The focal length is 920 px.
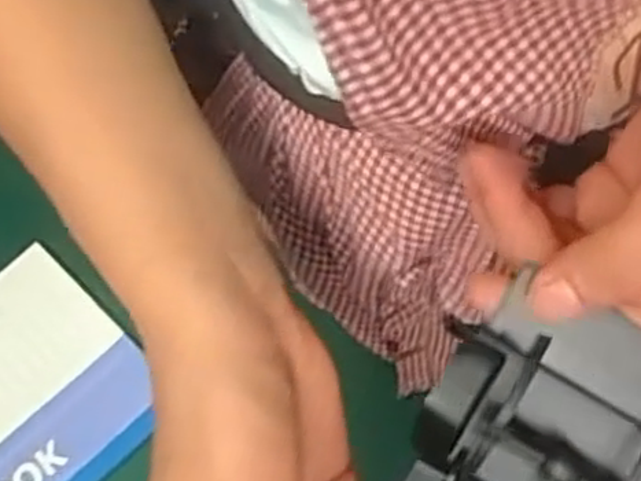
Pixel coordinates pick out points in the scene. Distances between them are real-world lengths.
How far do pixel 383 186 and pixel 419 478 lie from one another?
147 millimetres

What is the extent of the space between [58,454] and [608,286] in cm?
38.3

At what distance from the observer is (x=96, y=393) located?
0.550 meters

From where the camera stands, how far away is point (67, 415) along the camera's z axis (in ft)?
1.793

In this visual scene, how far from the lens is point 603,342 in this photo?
0.263m

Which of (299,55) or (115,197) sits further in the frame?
(299,55)

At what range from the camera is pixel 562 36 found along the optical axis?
0.857 ft

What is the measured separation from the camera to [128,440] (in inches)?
21.39

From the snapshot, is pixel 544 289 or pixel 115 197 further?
pixel 115 197

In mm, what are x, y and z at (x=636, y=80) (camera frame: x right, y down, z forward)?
(106, -53, 297)

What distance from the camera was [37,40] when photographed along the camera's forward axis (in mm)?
311

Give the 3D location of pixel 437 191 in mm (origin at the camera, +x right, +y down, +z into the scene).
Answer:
(49, -20, 375)

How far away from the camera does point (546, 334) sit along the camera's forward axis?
0.266 m

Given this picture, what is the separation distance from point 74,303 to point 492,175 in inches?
14.41

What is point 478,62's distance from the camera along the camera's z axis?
246mm

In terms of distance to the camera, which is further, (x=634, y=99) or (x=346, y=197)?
(x=346, y=197)

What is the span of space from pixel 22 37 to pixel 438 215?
0.560 ft

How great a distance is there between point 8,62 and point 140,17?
2.16 inches

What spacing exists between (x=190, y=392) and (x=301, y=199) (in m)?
0.171

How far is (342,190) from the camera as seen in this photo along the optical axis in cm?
40.4

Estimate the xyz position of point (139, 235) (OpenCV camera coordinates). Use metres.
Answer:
(-0.056, -0.002, 0.296)

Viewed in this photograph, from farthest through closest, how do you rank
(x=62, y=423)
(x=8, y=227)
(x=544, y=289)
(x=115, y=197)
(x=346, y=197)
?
(x=8, y=227) → (x=62, y=423) → (x=346, y=197) → (x=115, y=197) → (x=544, y=289)

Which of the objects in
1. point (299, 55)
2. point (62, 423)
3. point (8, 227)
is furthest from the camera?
point (8, 227)
